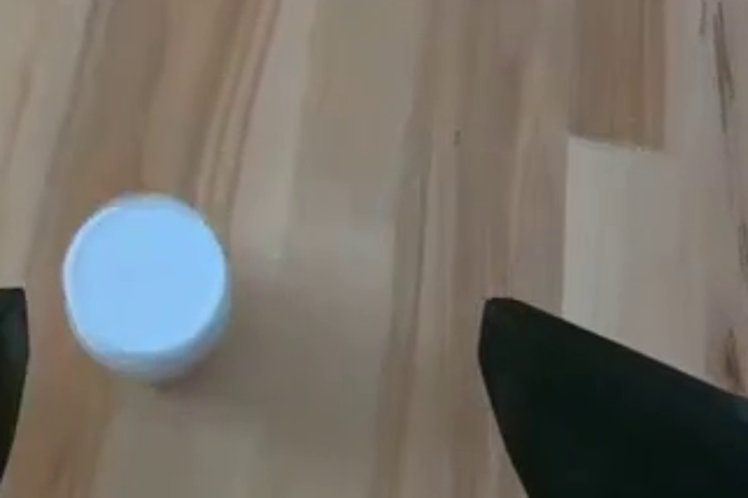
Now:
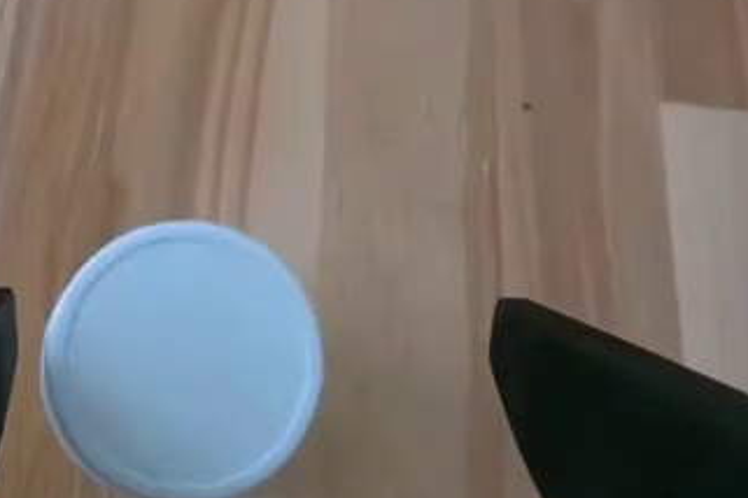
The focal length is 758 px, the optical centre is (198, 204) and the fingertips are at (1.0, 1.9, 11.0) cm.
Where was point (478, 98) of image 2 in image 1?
[418, 129]
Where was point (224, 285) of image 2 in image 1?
[167, 244]
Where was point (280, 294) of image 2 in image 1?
[201, 255]
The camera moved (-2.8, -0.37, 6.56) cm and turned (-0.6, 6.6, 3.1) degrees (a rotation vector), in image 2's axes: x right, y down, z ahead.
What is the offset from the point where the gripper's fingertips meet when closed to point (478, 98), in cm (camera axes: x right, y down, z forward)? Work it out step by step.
Same point in image 1: (418, 129)
Lens distortion: small
Corrected for the turn = (418, 129) rotated by (0.6, -6.6, -3.1) degrees = (322, 114)
Disparity in x = 322 - 478 = -156 px
Pixels from centre = 322 - 198 = 124 px
Depth = (focal length * move right - pixels from centre * move ahead) / disparity = (758 * (-2.8) - 124 * 6.56) / (-156) = (-2122.4 - 813.44) / (-156) = -2935.84 / (-156) = 18.8 cm
Right of the camera = (x - centre x) * depth / focal length = (478 - 198) * 18.8 / 758 = 6.9 cm
Down from the camera = (y - centre y) * depth / focal length = (98 - 204) * 18.8 / 758 = -2.6 cm
From the fingertips = (right, down, depth) - fingertips = (6.9, -2.6, 18.8) - (1.0, 1.9, 11.0) = (5.9, -4.5, 7.8) cm
Would closing now pinch that exact spot? no
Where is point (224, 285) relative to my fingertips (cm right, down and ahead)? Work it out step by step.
Same point in image 1: (167, 244)
Lens distortion: small
Corrected for the turn = (167, 244) rotated by (0.6, -6.6, -3.1) degrees = (81, 240)
Disparity in x = 81 - 224 = -143 px
Pixels from centre = 81 - 198 = -117 px
Depth = (focal length * move right - pixels from centre * move ahead) / disparity = (758 * (-2.8) - (-117) * 6.56) / (-143) = (-2122.4 - (-767.52)) / (-143) = -1354.88 / (-143) = 9.5 cm
Right of the camera = (x - centre x) * depth / focal length = (224 - 198) * 9.5 / 758 = 0.3 cm
Down from the camera = (y - centre y) * depth / focal length = (285 - 204) * 9.5 / 758 = 1.0 cm
From the fingertips = (right, down, depth) - fingertips = (0.3, 1.0, 9.5) - (1.0, 1.9, 11.0) = (-0.7, -0.9, -1.5) cm
Would closing now pinch that exact spot? maybe
